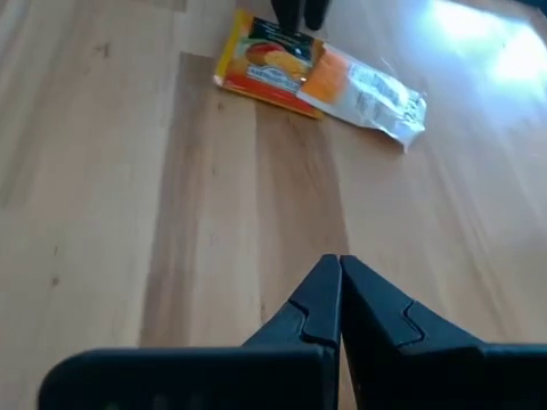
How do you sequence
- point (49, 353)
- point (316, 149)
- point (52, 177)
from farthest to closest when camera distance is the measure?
point (316, 149) > point (52, 177) > point (49, 353)

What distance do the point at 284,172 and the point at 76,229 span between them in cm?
9.3

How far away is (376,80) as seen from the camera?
0.787ft

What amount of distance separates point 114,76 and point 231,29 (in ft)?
0.26

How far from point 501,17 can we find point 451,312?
1.189 feet

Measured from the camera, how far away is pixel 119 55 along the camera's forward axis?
20.4 centimetres

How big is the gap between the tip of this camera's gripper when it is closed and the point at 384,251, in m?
0.07

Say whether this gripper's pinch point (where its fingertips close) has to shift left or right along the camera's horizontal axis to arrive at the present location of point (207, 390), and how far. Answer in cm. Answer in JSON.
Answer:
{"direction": "left", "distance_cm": 2.7}

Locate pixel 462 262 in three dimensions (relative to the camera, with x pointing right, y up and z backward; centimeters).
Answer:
(9.8, -3.0, -18.1)

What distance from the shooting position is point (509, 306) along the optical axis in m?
0.17

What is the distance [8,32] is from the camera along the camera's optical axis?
195 mm

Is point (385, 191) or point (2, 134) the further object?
point (385, 191)

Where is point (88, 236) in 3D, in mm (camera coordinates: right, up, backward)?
(-71, -12, -147)

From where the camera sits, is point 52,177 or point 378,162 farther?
point 378,162

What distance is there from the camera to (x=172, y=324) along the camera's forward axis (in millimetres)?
136

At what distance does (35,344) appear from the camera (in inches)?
4.90

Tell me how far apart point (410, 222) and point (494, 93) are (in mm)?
173

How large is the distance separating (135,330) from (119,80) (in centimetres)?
12.8

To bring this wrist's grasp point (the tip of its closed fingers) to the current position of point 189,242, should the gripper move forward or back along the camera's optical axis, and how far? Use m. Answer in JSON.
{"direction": "forward", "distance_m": 0.048}

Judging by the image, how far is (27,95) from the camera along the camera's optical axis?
0.581ft

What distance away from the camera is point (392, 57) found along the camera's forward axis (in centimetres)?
27.1

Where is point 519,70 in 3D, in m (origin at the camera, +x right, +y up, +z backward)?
(0.226, 0.124, -0.316)

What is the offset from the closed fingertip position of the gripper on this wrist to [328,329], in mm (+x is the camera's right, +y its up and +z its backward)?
(-11, -3, 45)

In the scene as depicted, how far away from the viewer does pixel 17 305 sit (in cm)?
12.9

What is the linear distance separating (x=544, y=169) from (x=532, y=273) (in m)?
0.10

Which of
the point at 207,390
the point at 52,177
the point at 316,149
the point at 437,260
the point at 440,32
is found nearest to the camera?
the point at 207,390

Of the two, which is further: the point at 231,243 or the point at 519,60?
the point at 519,60
